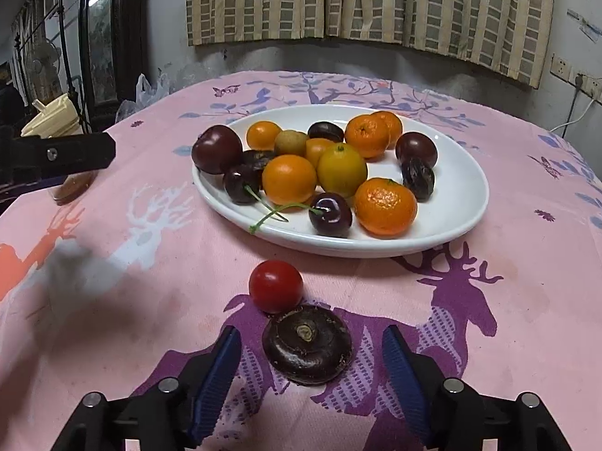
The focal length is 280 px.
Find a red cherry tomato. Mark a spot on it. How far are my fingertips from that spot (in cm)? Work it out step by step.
Where the fingertips would meet: pixel (315, 336), depth ≈ 12.9 cm
Red cherry tomato: pixel (275, 286), depth ≈ 14.0 cm
Forward = object depth - fingertip depth = 14.0 - 12.9 = 1.1 cm
Right of the fingertips ≈ -2.0 cm
Down from the fingertips ≈ -2.3 cm
Total distance = √(forward² + right² + down²) = √(1.1² + (-2.0)² + (-2.3)²) = 3.2 cm
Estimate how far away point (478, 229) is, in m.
0.208
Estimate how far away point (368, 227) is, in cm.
18.0
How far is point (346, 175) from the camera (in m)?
0.182
